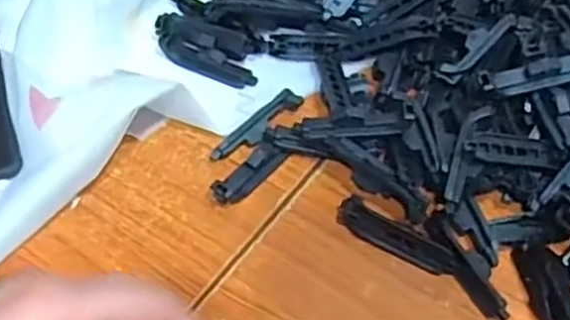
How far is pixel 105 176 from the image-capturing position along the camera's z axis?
0.442m

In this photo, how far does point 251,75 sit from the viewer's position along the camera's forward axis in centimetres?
50.2

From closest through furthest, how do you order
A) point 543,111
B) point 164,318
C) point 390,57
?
1. point 164,318
2. point 543,111
3. point 390,57

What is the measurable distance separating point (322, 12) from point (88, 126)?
20.1 cm

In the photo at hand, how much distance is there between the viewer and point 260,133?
0.467 metres

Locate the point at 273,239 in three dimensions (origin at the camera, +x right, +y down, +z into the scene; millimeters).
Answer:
(-7, 48, 425)

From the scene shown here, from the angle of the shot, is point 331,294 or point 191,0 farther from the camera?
point 191,0

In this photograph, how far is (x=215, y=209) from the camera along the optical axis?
43.7 cm

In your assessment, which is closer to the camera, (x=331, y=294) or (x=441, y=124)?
(x=331, y=294)

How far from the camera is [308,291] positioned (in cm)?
40.6

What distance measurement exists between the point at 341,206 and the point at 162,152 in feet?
0.401

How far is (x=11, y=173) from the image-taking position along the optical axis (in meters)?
0.434

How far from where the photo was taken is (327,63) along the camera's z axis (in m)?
0.510

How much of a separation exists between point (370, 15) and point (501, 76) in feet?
0.393

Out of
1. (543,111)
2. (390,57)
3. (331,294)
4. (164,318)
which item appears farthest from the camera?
(390,57)

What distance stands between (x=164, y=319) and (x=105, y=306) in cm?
2.5

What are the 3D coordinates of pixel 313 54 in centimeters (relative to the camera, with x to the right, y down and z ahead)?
(2.0, -7.6, 51.6)

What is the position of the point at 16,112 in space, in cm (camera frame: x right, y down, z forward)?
(-16.7, -3.0, 43.4)

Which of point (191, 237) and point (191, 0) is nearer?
point (191, 237)

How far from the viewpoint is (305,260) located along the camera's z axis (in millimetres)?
418

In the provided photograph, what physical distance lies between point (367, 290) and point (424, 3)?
223 mm

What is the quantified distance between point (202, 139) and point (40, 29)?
127 mm

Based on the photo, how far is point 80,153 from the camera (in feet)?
1.372
